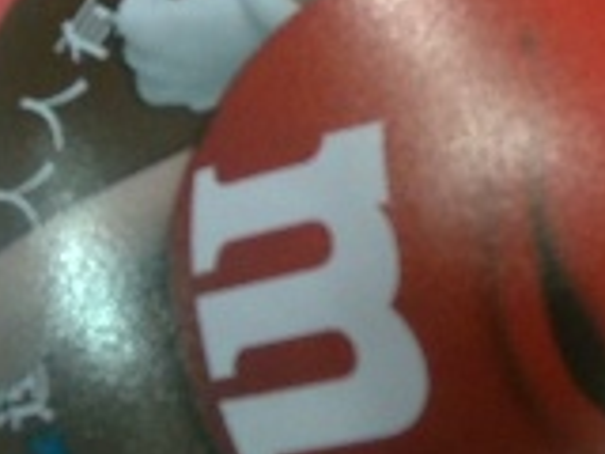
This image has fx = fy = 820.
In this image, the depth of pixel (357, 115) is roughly 38 mm.
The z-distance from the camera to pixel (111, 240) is 38 mm.
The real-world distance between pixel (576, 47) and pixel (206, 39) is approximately 17 mm.
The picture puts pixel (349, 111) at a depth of 38 mm.
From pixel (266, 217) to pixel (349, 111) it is 6 mm.
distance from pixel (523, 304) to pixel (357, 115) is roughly 11 mm
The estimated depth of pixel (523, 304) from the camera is 35 mm.
